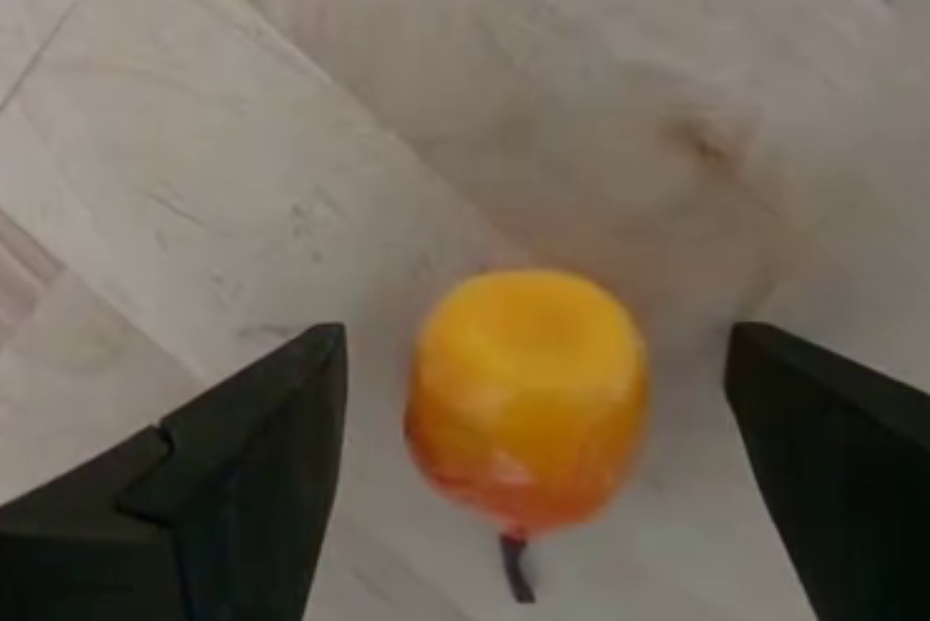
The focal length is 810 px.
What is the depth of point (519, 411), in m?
0.09
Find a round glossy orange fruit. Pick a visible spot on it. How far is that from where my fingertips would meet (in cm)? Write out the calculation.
Where the fingertips would meet: pixel (535, 348), depth ≈ 10.9 cm
Round glossy orange fruit: pixel (524, 413), depth ≈ 9.4 cm
Forward = object depth − fingertip depth = 9.4 − 10.9 = -1.5 cm
Right of the fingertips ≈ -0.3 cm
Down from the fingertips ≈ 0.5 cm
Distance = √(forward² + right² + down²) = √((-1.5)² + (-0.3)² + 0.5²) = 1.6 cm
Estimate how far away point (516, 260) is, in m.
0.12
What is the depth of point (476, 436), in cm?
9.5
